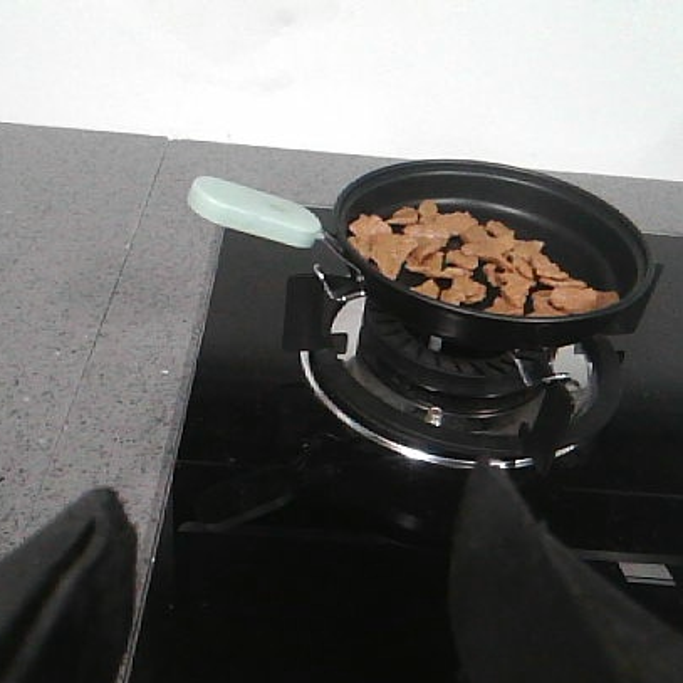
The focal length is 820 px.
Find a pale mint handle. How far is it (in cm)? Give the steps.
Position in the image: (240, 208)
Opposite edges: (190, 193), (320, 232)
Span in the image = √((320 − 190)² + (232 − 193)²) = 136 px
Real span ≈ 6.3 cm
Distance from the camera = focal length × real span / span in the image = 820 × 6.3 / 136 = 38.0 cm
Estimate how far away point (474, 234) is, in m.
0.462
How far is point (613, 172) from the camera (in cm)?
69.9
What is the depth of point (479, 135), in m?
0.681
